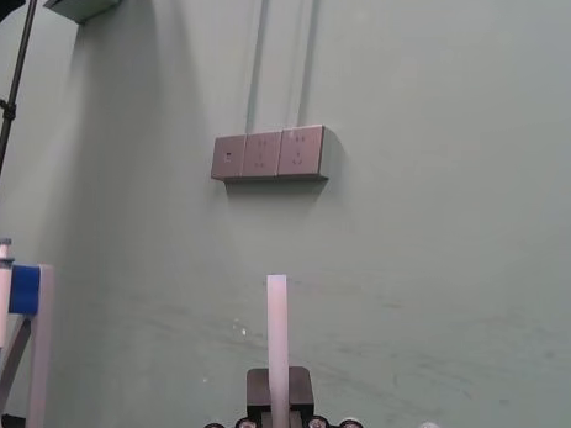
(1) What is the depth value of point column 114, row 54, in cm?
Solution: 141.5 cm
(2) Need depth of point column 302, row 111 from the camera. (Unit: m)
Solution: 0.925 m
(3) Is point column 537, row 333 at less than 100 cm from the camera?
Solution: yes
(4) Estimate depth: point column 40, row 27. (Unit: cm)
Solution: 181.6 cm
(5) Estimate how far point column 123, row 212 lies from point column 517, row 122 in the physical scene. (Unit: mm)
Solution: 927 mm
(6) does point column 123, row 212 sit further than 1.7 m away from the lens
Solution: no
